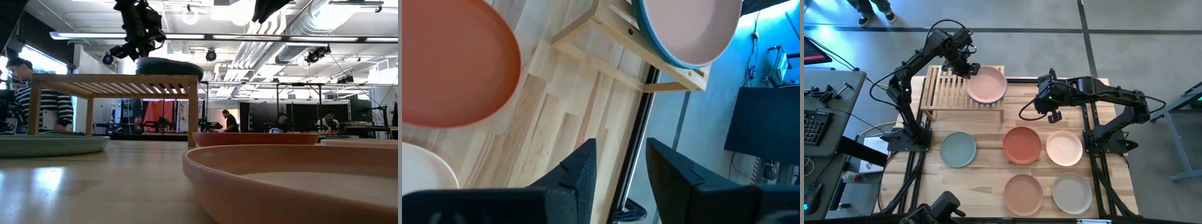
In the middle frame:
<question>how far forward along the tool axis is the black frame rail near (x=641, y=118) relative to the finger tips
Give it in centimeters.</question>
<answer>Looks like 37.1 centimeters.</answer>
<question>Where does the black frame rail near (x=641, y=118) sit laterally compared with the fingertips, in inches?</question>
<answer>3.2 inches right, approximately.</answer>
